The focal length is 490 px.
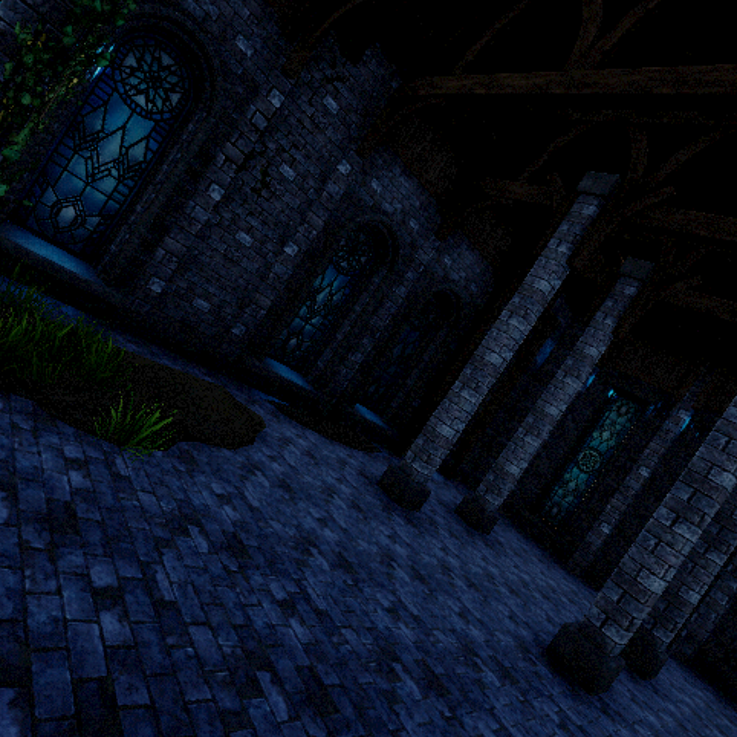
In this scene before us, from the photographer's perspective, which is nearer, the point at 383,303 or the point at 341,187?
the point at 341,187

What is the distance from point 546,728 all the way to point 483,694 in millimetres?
783

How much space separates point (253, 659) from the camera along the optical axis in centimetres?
326

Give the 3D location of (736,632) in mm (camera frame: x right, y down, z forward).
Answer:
(8736, 6240, 11590)

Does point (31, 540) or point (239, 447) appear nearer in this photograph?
point (31, 540)

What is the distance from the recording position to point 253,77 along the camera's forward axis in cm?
825

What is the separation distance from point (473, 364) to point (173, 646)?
7.31 metres

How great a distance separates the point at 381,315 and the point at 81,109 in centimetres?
701

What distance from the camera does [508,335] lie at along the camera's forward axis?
29.9 ft

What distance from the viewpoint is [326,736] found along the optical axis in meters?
3.04

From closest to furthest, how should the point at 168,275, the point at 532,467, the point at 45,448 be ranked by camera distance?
1. the point at 45,448
2. the point at 168,275
3. the point at 532,467

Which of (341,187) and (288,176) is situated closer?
(288,176)

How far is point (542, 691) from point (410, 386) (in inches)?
343

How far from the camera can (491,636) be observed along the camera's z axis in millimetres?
6081

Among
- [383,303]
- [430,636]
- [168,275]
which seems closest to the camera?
[430,636]

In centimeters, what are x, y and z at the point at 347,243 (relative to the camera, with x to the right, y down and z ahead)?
(-46, -286, 1112)

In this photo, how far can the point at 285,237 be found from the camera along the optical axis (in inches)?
384

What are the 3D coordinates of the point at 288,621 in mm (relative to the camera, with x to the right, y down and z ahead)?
(-631, 1989, 3874)

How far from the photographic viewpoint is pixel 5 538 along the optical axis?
116 inches

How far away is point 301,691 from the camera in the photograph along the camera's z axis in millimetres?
3264

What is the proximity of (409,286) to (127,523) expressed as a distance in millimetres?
9336

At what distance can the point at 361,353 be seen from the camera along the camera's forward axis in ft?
39.7

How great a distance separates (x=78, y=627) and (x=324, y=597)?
2.31 meters
